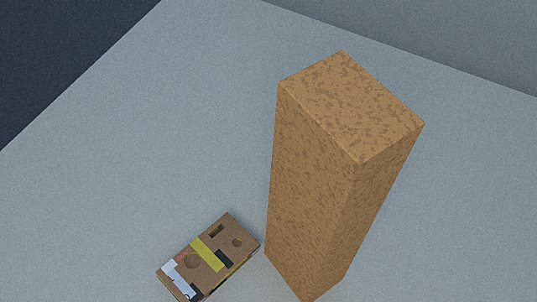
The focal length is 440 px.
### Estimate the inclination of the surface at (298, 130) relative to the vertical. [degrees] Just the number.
0

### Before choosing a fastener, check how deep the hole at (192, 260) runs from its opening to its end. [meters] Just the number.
0.004

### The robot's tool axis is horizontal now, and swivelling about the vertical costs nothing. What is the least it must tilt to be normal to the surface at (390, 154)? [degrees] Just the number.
0

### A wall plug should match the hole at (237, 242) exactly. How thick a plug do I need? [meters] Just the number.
0.009

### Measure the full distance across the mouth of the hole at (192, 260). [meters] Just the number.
0.016

